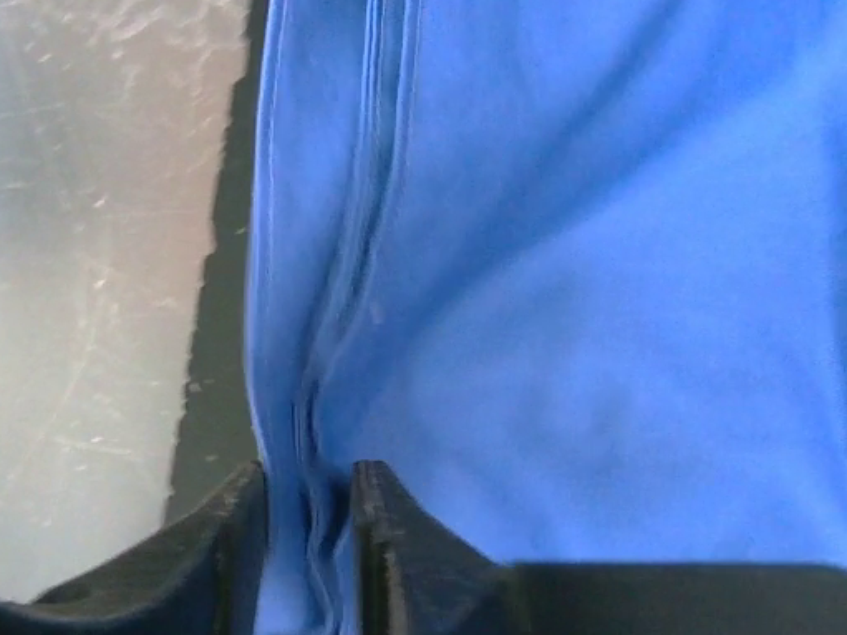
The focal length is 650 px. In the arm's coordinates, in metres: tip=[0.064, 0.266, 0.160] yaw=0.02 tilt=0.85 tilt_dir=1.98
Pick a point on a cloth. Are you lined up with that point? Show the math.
Cloth: at (562, 272)
Going straight down, the gripper lands at: (448, 405)
Error right in the image: about 0.046 m
Error up in the image: about 0.053 m
Image right, in the arm's axes = (cos(yaw), sin(yaw)) = (cos(0.02), sin(0.02)) = (1.000, 0.020)
Image up, in the arm's axes = (-sin(yaw), cos(yaw)) = (-0.020, 1.000)
Move = error right * image right + error up * image up = 0.046 * (1.000, 0.020) + 0.053 * (-0.020, 1.000) = (0.045, 0.054) m
Target = tip + move = (0.064, 0.266) + (0.045, 0.054) = (0.109, 0.320) m
Distance to move = sqrt(0.045^2 + 0.054^2) = 0.070 m
Lined up (within 0.02 m)? 0.070 >= 0.02, so no
